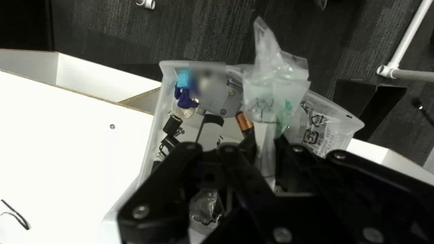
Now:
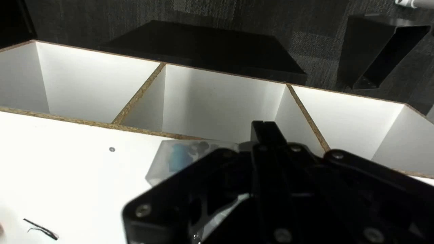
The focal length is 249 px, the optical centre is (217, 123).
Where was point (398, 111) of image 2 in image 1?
[384, 154]
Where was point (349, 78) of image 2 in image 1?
hidden
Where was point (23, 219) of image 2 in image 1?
[1, 200]
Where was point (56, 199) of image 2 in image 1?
[43, 178]
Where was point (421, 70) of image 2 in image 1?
[405, 136]
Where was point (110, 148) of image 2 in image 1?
[110, 125]
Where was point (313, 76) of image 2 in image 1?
hidden
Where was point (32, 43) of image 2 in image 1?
[56, 54]
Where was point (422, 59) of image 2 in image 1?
[405, 125]
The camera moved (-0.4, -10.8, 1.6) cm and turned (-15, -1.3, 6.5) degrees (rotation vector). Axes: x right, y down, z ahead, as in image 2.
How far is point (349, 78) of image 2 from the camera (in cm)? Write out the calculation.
In image 1: hidden, so can't triangulate
Estimated depth ~ 99.1 cm
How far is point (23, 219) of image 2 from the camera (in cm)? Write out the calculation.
In image 1: (1, 200)
Lens distortion: small
Without the rotation = (1, 200) rotated by (15, 1.3, -6.5) degrees = (28, 153)
Shift in y = 153 - 219 = -66 px
Pixels from centre = 153 - 123 = 30 px
Depth = (focal length * move down - pixels from centre * move ahead) / shift = (249 * (-10.8) - 30 * 1.6) / (-66) = (-2689.2 - 48) / (-66) = -2737.2 / (-66) = 41.5 cm
